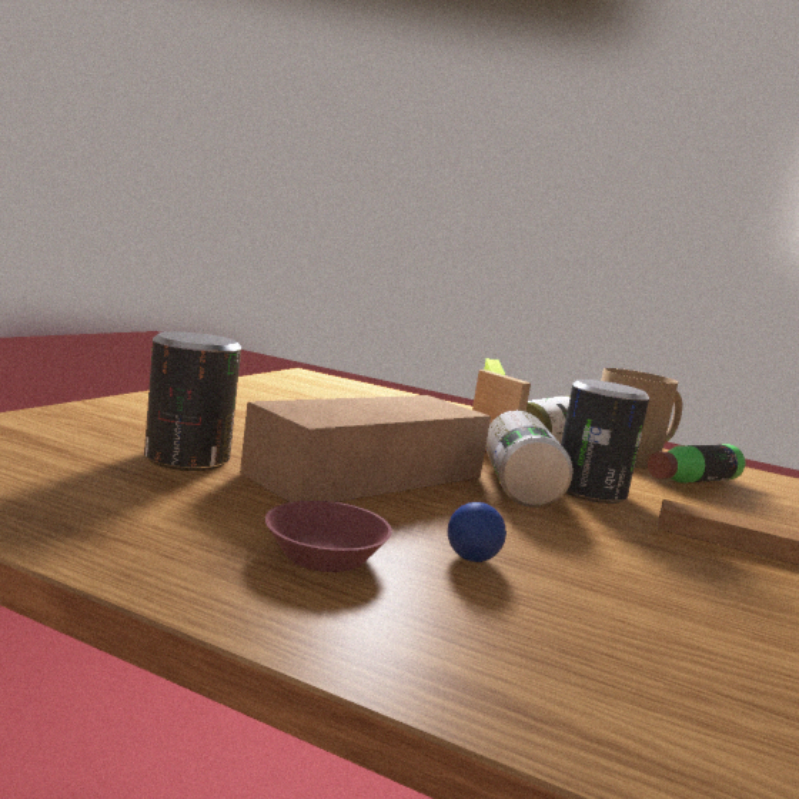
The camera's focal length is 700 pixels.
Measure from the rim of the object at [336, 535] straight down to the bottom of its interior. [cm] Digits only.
1.9
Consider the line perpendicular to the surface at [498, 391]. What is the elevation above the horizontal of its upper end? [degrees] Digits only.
0
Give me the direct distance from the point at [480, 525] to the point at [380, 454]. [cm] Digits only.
14.4
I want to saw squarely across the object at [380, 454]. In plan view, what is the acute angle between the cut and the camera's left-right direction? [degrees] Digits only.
45
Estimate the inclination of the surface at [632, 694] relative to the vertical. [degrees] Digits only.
90
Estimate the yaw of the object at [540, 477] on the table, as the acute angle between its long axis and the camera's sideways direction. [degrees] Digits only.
90
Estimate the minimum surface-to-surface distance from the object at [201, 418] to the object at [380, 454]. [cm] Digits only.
1.8
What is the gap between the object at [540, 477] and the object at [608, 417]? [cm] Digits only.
0.6
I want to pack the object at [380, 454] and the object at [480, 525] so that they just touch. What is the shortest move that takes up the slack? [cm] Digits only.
10.8
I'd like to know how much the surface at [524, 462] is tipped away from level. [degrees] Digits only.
90
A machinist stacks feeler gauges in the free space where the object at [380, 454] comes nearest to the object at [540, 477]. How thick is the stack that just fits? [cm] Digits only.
0.4
